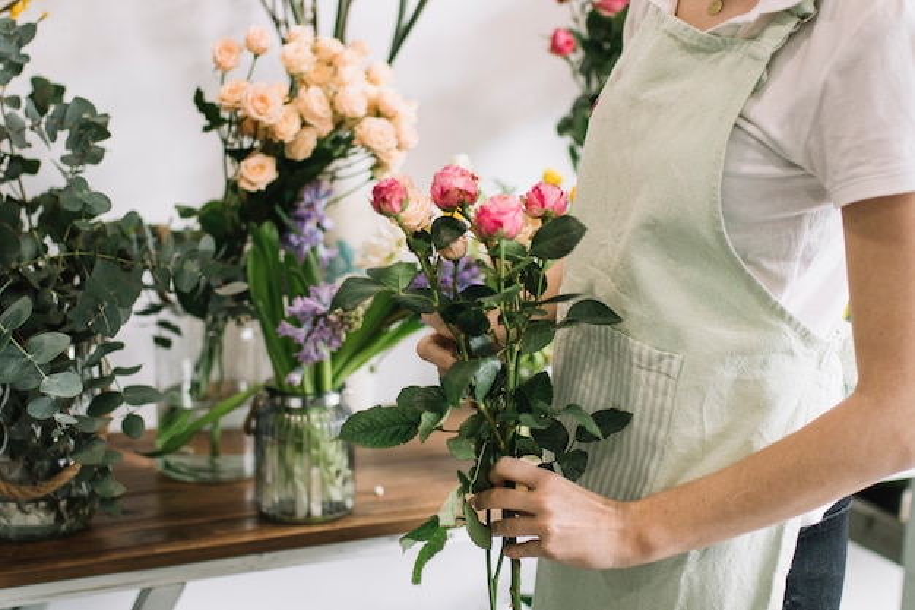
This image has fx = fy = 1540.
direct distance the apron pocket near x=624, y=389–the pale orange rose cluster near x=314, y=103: 2.2 feet
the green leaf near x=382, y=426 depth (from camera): 4.6 feet
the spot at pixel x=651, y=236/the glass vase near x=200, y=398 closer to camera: the spot at pixel x=651, y=236
